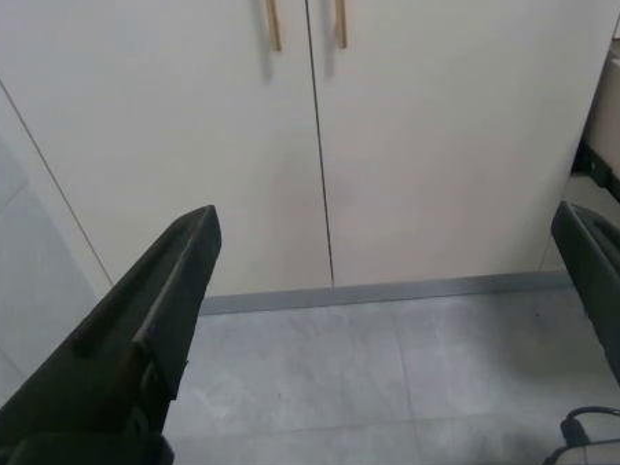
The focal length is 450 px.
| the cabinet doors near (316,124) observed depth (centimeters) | 64.8 |
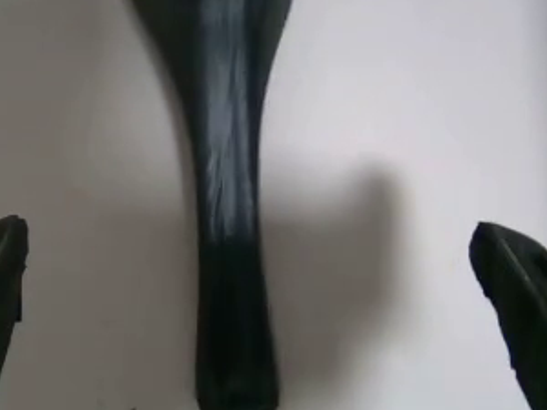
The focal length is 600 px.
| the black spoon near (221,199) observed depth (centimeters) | 16.2 |
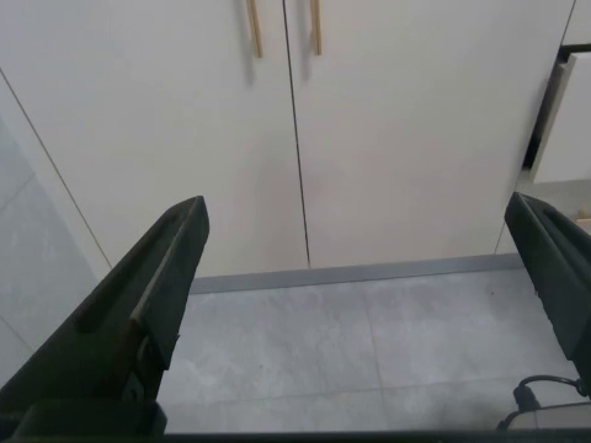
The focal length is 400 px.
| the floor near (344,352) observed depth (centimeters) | 84.0 |
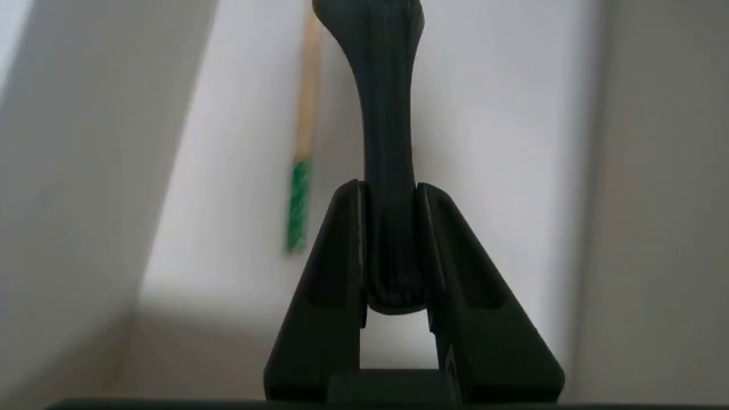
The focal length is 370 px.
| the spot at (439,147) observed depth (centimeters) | 28.3 |
